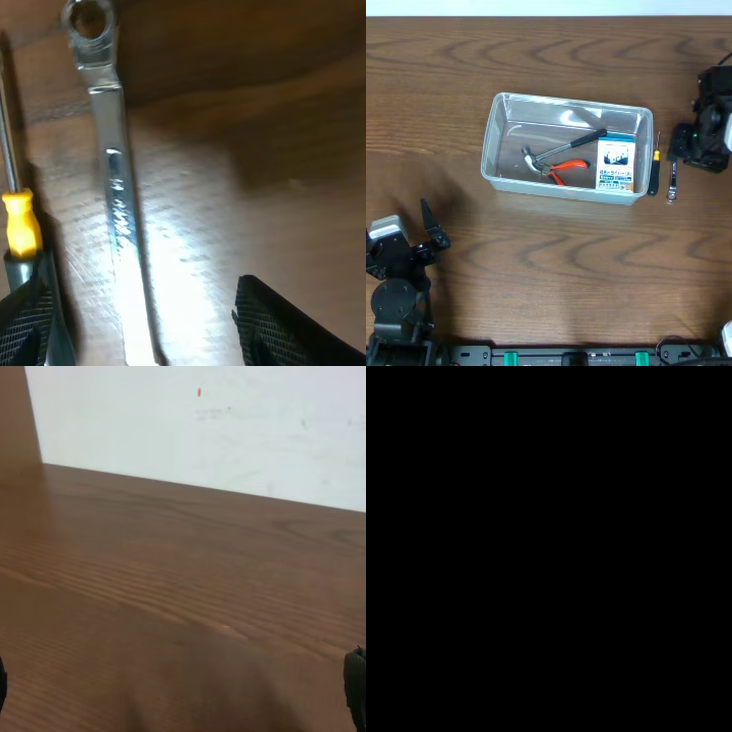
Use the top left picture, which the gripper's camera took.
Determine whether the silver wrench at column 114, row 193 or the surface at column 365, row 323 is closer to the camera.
the silver wrench at column 114, row 193

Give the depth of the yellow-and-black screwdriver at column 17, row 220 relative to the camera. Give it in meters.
0.112 meters

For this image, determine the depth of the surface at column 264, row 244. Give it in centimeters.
12.9 centimeters

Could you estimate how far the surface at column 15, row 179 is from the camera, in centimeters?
11.3 centimeters

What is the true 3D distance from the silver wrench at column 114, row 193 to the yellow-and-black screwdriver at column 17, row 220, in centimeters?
3.6 centimeters

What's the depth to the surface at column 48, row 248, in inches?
5.0 inches

